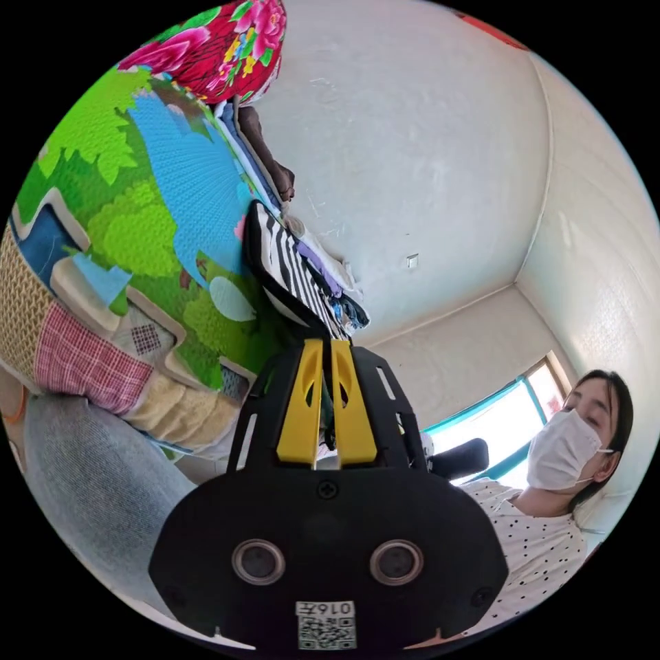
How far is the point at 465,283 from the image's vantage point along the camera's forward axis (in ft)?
7.452

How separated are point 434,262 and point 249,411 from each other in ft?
7.425

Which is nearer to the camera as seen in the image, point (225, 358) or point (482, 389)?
point (225, 358)

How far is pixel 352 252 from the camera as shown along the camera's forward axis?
1.571 m

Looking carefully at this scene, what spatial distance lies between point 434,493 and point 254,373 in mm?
216

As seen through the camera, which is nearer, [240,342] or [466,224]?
[240,342]

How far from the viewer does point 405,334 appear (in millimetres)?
2942

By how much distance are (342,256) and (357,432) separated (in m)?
1.688

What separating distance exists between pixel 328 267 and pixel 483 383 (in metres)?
2.764

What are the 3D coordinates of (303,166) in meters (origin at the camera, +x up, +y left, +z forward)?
(1.064, 0.179, 0.911)

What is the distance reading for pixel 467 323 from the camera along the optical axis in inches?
104.60

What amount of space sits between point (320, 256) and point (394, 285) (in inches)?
48.43

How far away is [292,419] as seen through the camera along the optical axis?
0.238ft

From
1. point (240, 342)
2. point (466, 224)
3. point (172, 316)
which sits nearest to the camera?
point (172, 316)

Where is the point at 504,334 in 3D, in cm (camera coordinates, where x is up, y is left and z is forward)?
(5.7, -274.3, 235.7)

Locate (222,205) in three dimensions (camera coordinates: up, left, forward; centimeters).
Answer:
(22.7, 19.0, 25.6)

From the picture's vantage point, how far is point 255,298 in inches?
10.97

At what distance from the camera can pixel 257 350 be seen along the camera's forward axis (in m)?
0.240

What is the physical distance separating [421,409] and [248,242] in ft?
9.406

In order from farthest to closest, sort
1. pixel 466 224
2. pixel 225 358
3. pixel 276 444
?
pixel 466 224 > pixel 225 358 > pixel 276 444

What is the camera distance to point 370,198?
46.34 inches

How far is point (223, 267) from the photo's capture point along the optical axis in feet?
0.716

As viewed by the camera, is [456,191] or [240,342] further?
[456,191]
